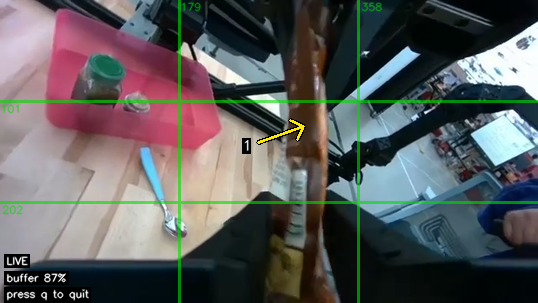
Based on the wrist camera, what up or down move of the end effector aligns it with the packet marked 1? up by 3.4 cm
